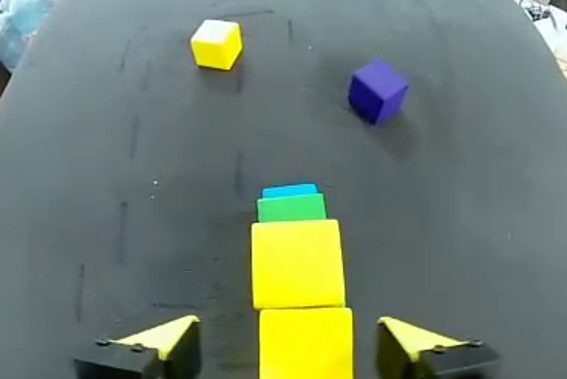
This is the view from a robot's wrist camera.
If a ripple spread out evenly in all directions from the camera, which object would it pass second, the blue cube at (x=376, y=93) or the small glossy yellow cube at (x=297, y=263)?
the blue cube
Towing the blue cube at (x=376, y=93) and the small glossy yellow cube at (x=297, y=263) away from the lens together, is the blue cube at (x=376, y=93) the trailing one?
no
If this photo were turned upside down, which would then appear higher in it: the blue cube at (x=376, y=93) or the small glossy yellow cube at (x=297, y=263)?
the small glossy yellow cube
